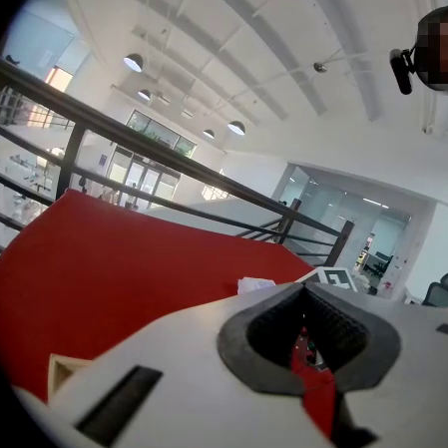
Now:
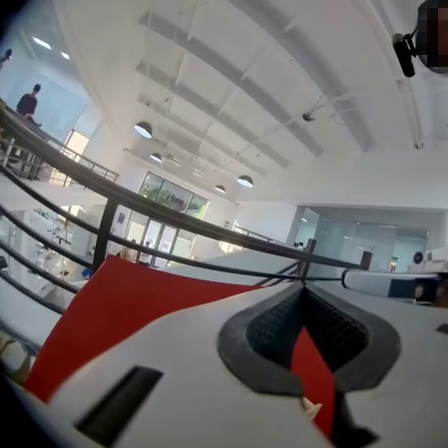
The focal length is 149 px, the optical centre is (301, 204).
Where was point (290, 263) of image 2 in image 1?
[274, 219]
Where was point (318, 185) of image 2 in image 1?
[314, 144]
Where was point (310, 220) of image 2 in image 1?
[299, 180]
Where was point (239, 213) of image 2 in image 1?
[226, 162]
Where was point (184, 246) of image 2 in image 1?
[166, 191]
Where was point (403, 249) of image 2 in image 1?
[383, 228]
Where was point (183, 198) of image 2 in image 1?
[169, 141]
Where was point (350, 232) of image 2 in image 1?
[335, 201]
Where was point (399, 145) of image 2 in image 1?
[407, 123]
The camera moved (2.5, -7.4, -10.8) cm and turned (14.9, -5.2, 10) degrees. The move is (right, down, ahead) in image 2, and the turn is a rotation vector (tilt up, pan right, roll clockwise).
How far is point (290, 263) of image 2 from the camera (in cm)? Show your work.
In image 1: (274, 219)
Lens distortion: small
Corrected for the turn = (274, 219) rotated by (-14.9, 5.2, -10) degrees = (293, 263)
Disparity in x = 293 - 290 = 3 px, too small to triangulate
Depth by eye: about 307.4 cm
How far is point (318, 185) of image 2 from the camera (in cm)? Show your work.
In image 1: (314, 144)
Lens distortion: small
Corrected for the turn = (314, 144) rotated by (-14.9, 5.2, -10) degrees = (320, 183)
Disparity in x = 320 - 318 = 2 px, too small to triangulate
Depth by eye: about 406.1 cm
